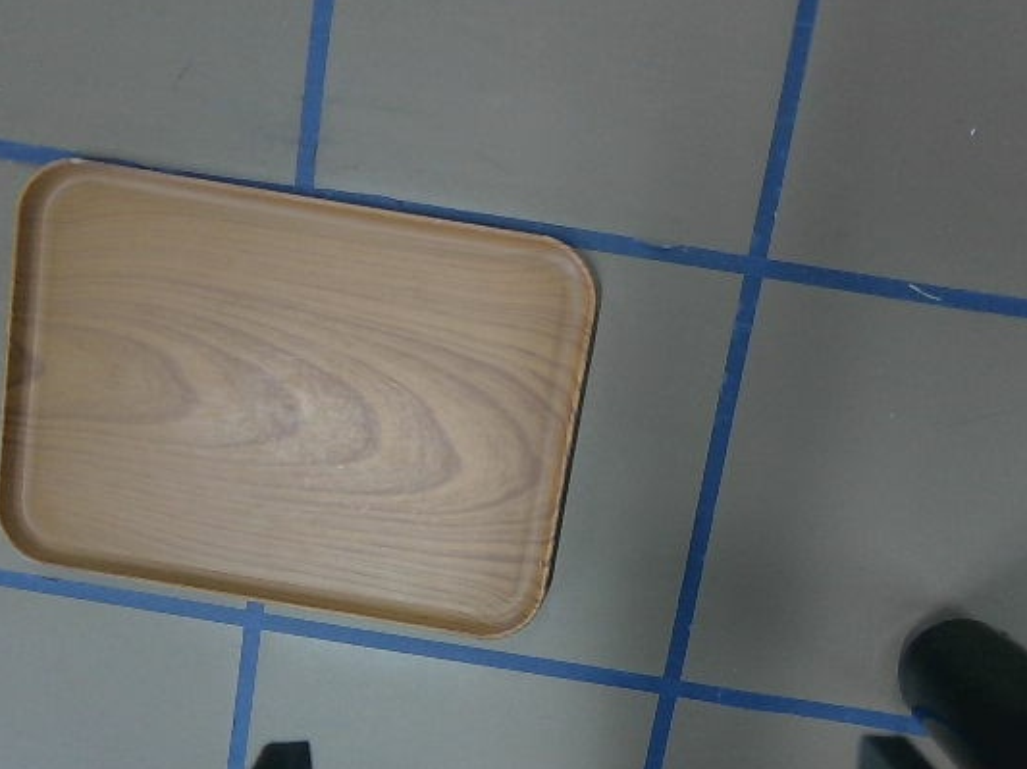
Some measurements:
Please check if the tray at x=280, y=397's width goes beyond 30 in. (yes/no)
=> no
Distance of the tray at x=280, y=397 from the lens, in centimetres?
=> Somewhere near 49.5 cm.
